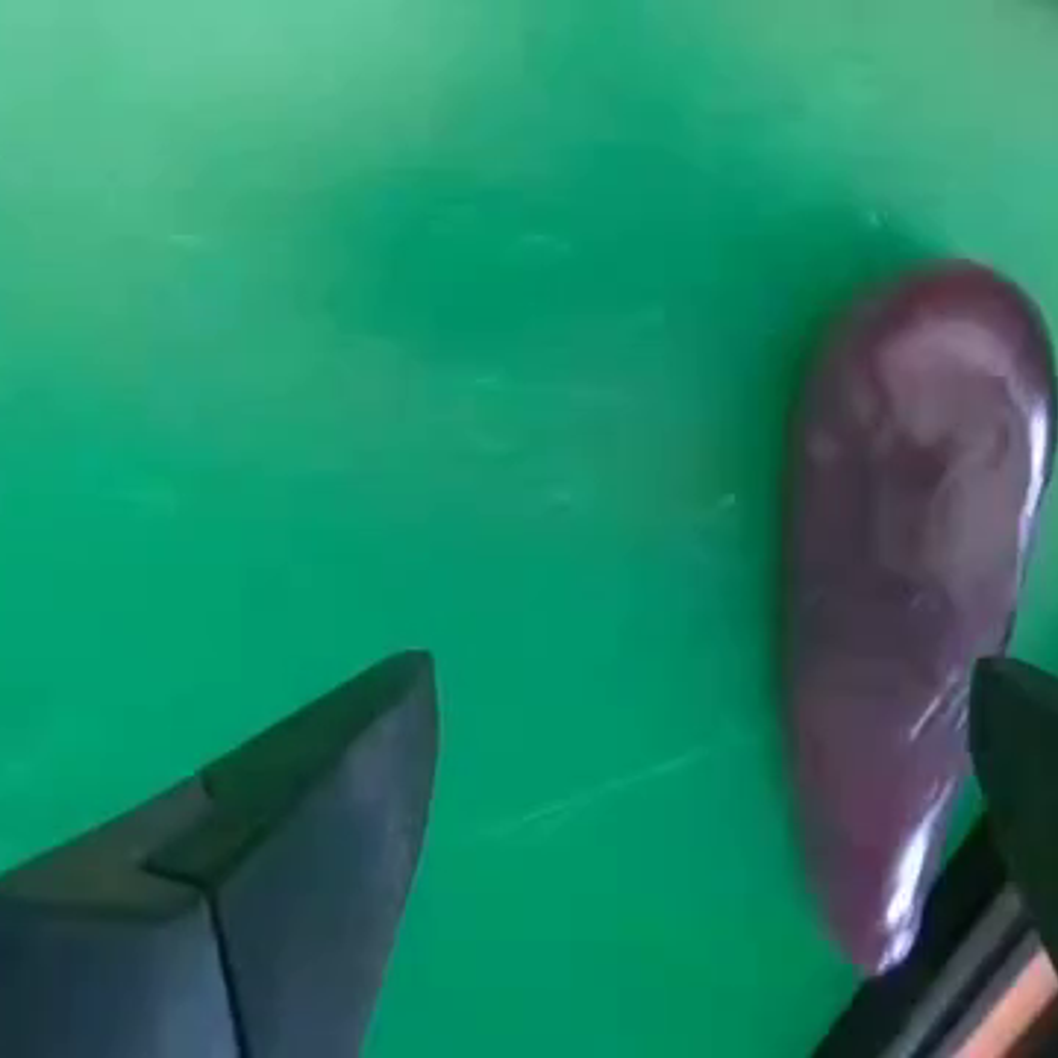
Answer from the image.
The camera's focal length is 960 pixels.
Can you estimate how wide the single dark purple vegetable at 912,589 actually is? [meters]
0.039 meters
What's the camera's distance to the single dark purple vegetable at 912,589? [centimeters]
15.7 centimeters
